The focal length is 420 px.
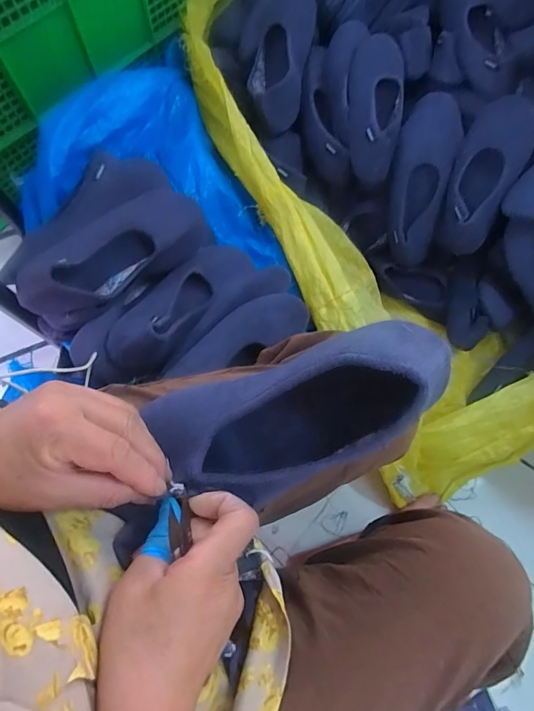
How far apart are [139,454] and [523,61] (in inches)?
35.84

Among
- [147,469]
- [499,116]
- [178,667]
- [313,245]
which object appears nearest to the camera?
[178,667]

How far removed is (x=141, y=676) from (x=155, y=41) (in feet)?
3.48

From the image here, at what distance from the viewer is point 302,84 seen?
79.0 cm

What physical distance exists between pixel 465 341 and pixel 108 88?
77.0 centimetres

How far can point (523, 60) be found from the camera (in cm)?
75.0

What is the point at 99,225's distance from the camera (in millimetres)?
562

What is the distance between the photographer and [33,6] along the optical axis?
2.231ft

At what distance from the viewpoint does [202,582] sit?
0.750 feet

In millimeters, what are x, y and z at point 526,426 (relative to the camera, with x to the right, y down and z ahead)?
(428, 118, 710)

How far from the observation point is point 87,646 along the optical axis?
215mm

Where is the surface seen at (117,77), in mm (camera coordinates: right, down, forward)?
(-251, -468, 716)

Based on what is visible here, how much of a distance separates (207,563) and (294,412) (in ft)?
0.38

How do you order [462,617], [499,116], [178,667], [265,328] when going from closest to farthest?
1. [178,667]
2. [462,617]
3. [265,328]
4. [499,116]

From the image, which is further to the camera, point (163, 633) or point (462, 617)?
point (462, 617)

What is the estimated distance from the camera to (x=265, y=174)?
2.249 ft

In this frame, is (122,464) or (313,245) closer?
(122,464)

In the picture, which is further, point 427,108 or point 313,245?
point 427,108

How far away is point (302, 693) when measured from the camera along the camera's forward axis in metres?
0.28

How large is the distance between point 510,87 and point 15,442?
94.8cm

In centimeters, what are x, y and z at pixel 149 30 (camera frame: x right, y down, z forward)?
(-23.6, -65.1, 85.6)

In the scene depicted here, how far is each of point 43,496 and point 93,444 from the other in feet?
0.15

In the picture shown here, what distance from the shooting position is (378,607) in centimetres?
30.4
